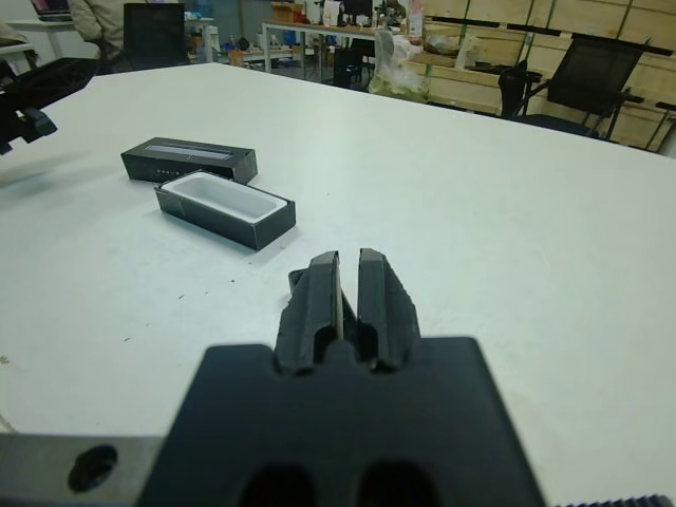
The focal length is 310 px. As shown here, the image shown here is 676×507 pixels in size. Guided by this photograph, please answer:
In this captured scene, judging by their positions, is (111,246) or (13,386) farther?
(111,246)

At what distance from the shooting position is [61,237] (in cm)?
22.8

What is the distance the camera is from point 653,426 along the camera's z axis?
14.8cm

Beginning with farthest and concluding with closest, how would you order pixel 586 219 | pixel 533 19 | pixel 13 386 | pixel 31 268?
pixel 533 19 > pixel 586 219 > pixel 31 268 > pixel 13 386

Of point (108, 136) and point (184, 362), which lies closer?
point (184, 362)

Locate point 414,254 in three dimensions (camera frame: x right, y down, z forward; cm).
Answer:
(5.1, -1.3, 24.6)

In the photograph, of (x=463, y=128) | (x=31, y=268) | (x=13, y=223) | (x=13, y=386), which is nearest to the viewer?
(x=13, y=386)

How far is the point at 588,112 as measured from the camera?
1.846 metres

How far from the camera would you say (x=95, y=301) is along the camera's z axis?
18.4cm

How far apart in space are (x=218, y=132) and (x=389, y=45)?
7.790 feet

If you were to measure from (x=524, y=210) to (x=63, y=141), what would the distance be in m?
0.537

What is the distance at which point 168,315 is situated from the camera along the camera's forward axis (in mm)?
179

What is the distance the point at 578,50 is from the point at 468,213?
2.308 metres

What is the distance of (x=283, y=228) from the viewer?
252mm

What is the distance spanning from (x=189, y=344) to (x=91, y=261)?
111 mm

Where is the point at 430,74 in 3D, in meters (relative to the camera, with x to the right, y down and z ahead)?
(0.623, -1.507, 2.396)

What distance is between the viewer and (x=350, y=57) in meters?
3.490

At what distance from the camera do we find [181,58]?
2.084 metres

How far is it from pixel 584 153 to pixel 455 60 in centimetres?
252.7

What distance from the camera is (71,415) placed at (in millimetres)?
133

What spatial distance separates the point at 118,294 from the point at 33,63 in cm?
168.5

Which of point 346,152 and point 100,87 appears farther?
point 100,87

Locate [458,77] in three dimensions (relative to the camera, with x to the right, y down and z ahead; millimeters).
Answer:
(808, -1424, 2299)
